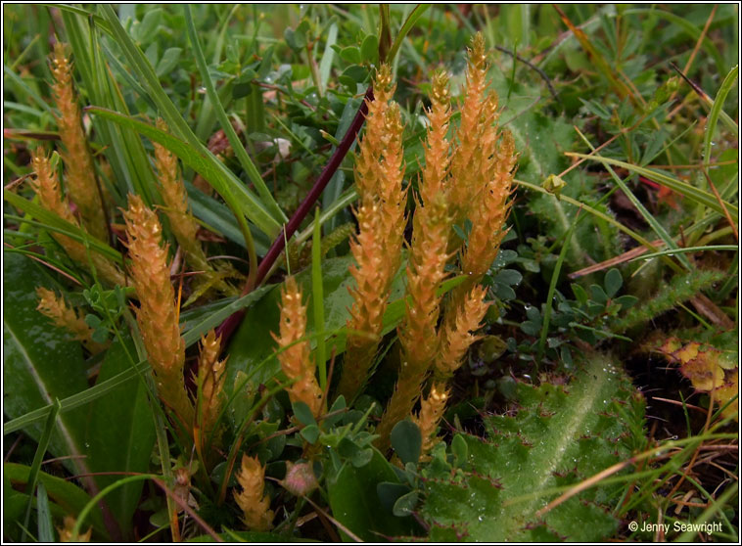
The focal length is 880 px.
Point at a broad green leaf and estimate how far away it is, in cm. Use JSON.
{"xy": [120, 432], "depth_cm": 14.4}
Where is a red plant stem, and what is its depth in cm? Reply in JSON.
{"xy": [299, 213], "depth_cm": 15.8}
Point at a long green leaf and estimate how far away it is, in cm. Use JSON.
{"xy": [226, 121], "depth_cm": 15.8}
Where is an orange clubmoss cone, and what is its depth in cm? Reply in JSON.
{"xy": [424, 268], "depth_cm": 12.5}
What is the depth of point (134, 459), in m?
0.143
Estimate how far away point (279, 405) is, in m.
0.142
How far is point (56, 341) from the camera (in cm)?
15.7
